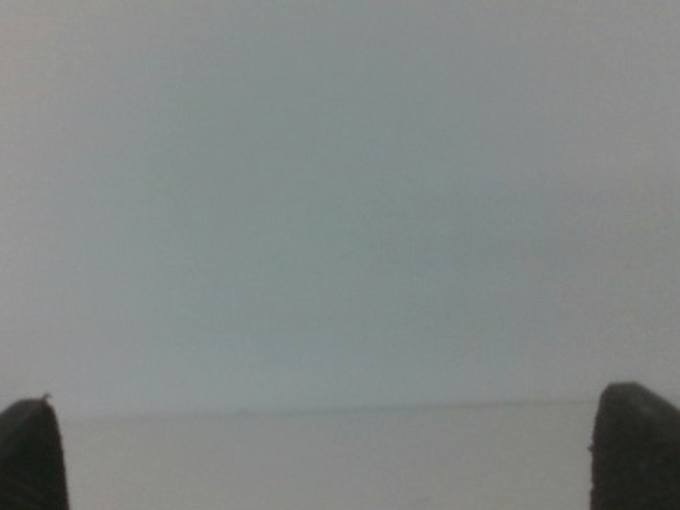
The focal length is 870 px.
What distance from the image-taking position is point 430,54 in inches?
23.68

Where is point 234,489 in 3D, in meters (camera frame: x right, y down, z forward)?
(-0.071, 0.157, 0.583)

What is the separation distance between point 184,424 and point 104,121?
23.7cm

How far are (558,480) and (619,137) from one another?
0.803 ft

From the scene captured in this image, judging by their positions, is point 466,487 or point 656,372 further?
point 656,372

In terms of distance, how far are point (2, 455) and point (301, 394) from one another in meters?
0.597

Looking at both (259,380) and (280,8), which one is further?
(259,380)

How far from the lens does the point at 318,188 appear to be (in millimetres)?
630

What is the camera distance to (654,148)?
63.8 cm

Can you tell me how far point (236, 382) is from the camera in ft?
2.235

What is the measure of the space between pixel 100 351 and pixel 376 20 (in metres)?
0.322

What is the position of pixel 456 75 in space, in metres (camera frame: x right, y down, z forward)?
(0.081, -0.125, 0.608)

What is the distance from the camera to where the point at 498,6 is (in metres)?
0.593

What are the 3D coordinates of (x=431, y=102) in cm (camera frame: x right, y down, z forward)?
(6.5, -10.8, 61.3)

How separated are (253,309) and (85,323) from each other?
0.421 ft

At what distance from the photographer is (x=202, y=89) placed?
0.598 meters

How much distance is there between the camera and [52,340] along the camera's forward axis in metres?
0.656

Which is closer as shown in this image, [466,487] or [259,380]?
[466,487]

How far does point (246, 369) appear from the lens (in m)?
0.678

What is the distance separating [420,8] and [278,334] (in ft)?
0.862

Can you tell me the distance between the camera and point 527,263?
2.177 ft
